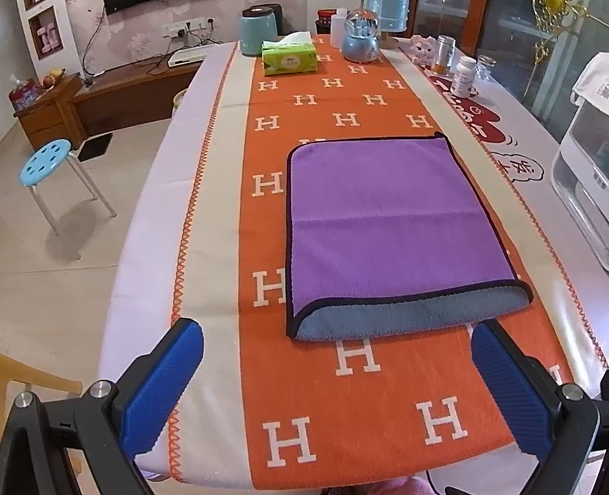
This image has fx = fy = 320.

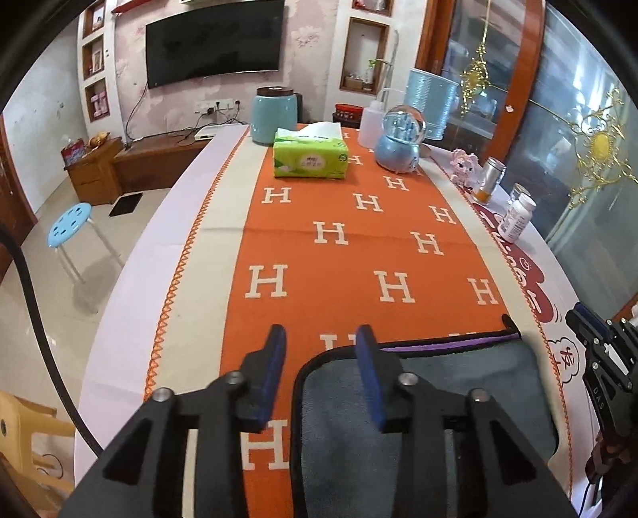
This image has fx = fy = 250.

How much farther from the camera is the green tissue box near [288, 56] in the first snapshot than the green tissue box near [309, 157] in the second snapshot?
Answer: 0.275 m
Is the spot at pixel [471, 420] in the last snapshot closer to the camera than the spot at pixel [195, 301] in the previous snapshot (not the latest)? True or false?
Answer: true
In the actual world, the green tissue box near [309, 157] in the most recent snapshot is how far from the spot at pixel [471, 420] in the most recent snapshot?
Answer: about 0.422 m
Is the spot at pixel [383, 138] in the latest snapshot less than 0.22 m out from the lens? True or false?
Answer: false
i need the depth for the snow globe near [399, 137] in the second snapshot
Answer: about 0.463 m
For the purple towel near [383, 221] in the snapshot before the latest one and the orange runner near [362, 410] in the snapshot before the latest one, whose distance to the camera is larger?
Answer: the purple towel
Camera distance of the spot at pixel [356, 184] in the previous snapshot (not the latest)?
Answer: about 0.460 m
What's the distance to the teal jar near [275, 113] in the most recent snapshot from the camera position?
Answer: about 0.479 m
